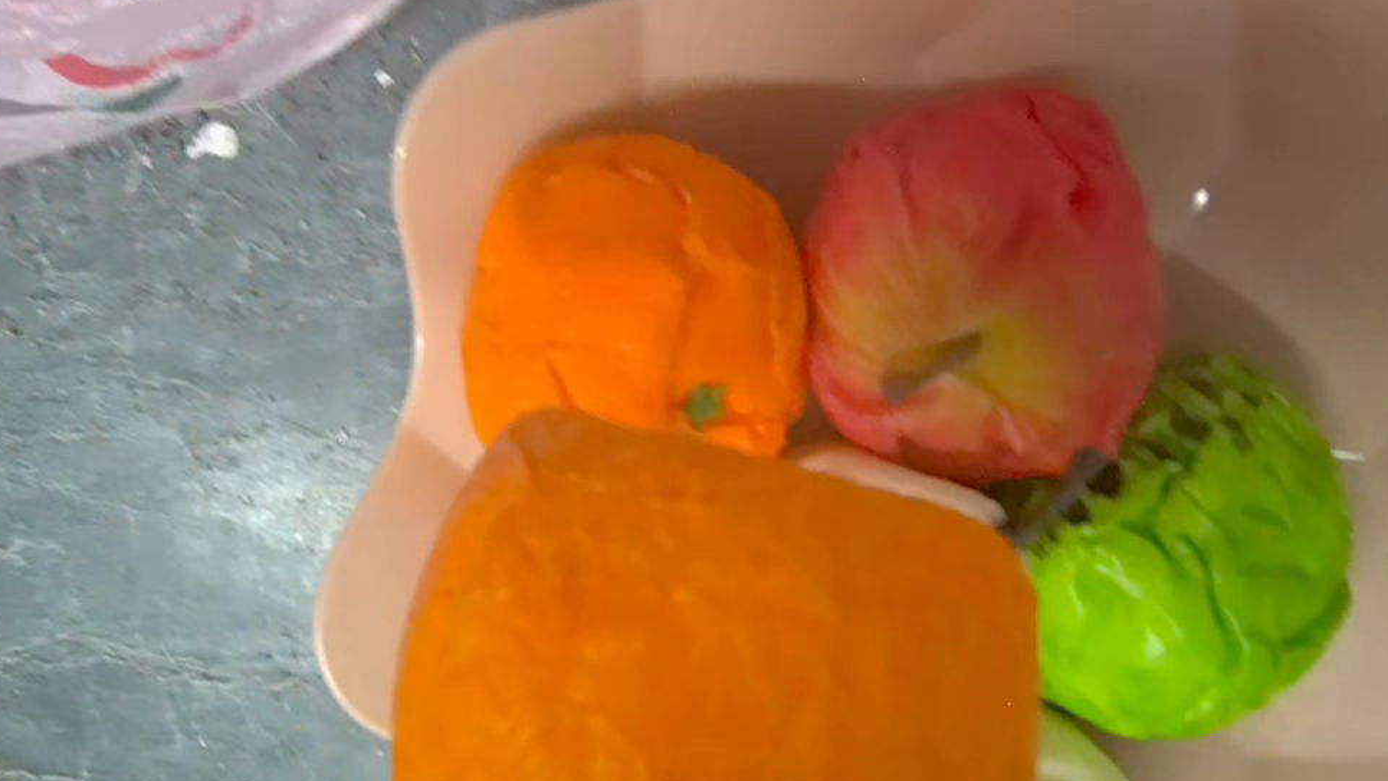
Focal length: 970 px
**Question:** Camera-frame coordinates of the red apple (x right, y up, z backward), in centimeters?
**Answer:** 4.8, 2.5, -15.2

